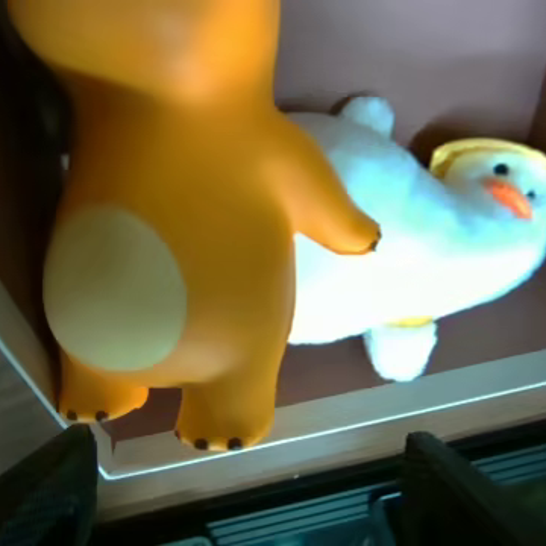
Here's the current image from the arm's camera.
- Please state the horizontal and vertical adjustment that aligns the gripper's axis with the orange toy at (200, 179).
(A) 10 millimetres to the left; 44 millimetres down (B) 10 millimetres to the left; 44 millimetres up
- B
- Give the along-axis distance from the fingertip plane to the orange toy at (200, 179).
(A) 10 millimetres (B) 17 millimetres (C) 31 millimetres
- C
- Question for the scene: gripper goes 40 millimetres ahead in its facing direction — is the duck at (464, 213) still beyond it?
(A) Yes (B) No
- A
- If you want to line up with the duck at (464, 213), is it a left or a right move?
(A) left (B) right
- B
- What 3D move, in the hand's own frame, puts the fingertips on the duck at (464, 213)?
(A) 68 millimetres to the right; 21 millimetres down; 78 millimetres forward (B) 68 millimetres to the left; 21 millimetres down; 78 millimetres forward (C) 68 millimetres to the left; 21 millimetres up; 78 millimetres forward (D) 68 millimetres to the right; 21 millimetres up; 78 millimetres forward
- D
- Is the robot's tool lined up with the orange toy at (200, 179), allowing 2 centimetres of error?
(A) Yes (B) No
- B
